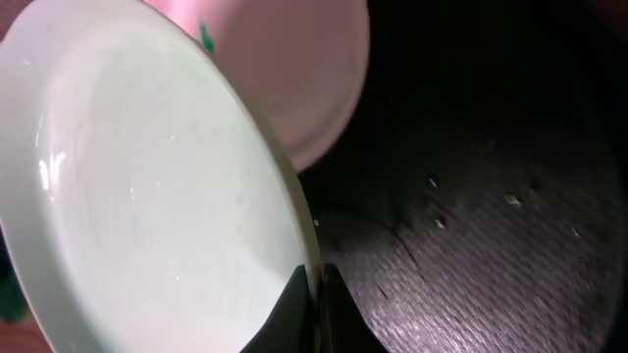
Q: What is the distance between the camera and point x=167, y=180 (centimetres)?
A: 13.6
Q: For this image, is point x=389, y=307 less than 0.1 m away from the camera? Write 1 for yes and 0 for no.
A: 0
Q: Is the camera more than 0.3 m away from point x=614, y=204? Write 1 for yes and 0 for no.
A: 0
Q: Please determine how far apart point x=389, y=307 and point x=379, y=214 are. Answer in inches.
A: 2.4
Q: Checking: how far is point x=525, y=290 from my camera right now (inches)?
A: 6.6
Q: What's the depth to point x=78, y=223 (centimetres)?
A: 16.5
